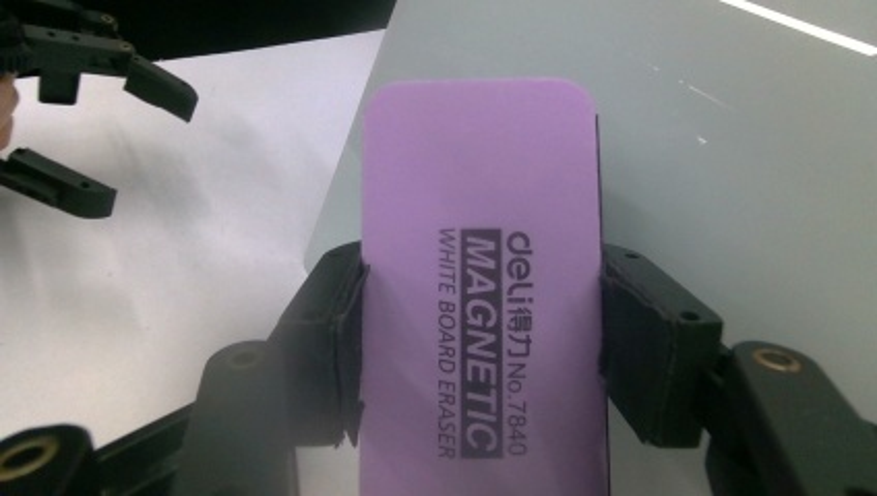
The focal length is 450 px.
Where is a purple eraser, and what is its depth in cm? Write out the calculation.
Location: (485, 397)
Edges: (367, 287), (598, 287)
Size in the image = 598 − 367 = 231 px
Actual size ≈ 4.2 cm
Distance from the camera = focal length × actual size / size in the image = 450 × 4.2 / 231 = 8.2 cm
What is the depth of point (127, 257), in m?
0.263
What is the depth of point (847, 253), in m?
0.092
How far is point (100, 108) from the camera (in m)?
0.357
